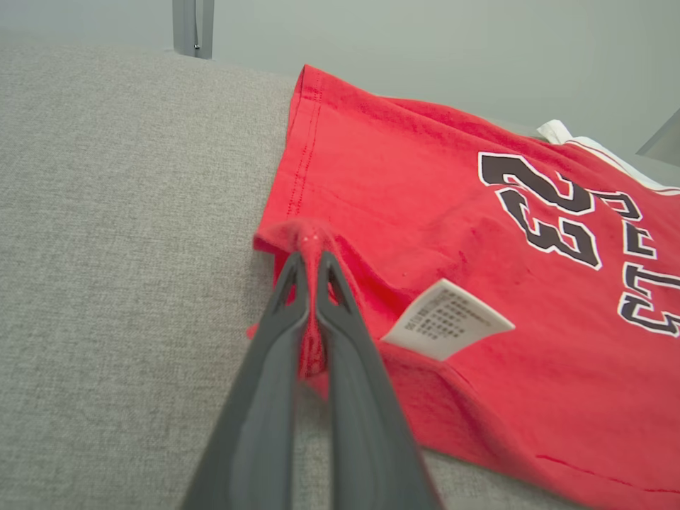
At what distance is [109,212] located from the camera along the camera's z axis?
0.148 metres

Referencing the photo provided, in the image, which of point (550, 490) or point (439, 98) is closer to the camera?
point (550, 490)

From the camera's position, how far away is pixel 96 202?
0.149 meters

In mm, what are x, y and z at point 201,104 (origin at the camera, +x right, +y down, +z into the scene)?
(-97, -106, 229)

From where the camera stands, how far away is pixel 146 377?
0.374 ft

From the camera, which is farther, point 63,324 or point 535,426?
point 535,426

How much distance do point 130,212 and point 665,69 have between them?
36.14 inches

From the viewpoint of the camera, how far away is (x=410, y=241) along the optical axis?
0.623ft

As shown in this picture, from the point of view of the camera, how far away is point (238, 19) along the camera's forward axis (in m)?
0.512

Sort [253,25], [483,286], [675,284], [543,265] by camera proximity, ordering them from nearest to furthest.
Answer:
[483,286] → [543,265] → [675,284] → [253,25]

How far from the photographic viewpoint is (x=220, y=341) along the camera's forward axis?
129 millimetres

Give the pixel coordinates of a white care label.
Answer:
(446, 318)

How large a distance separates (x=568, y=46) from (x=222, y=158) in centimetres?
69.0

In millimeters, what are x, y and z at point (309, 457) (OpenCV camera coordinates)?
(-10, 68, 116)

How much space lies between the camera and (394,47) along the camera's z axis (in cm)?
57.6

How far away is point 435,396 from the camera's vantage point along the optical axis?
132mm

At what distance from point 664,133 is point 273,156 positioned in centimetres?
92.8

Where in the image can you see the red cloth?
[310,240]

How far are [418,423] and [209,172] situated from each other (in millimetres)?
155
